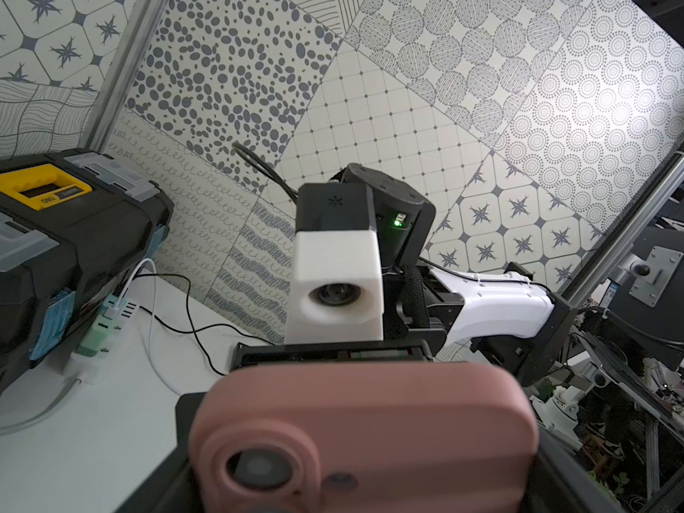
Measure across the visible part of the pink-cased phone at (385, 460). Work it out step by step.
Physical span ≈ 7.0 cm
Opposite edges: (190, 460), (532, 460)
Apparent span = 532 − 190 = 342 px
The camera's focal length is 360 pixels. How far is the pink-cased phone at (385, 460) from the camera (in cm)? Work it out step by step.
Depth = focal length × physical span ÷ apparent span = 360 × 7.0 ÷ 342 = 7.4 cm
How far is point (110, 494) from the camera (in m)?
0.422
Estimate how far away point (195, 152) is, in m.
0.768
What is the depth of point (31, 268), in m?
0.385
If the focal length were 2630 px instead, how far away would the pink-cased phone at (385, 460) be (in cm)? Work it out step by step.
Depth = focal length × physical span ÷ apparent span = 2630 × 7.0 ÷ 342 = 53.8 cm
